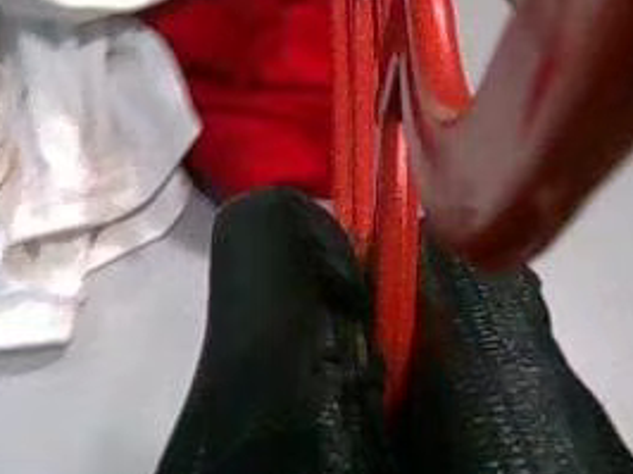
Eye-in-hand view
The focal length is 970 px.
lens-to-pixel x=220, y=108 distance:
32 cm
range pixel x=60, y=10 to pixel x=220, y=108:
6 cm
closest to lens, pixel x=389, y=441 or pixel x=60, y=10:
pixel x=389, y=441
distance camera to pixel x=386, y=384:
7 cm
measured depth of pixel x=93, y=296:
29 cm
3D dist pixel x=17, y=317 to pixel x=93, y=296:
3 cm
